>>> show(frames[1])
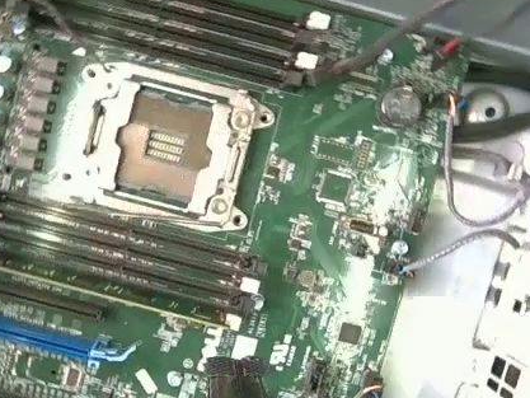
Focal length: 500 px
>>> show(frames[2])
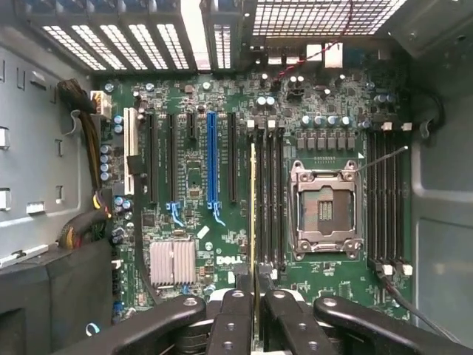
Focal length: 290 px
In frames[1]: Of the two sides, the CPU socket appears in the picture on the left.
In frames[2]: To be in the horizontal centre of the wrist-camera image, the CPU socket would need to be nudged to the left.
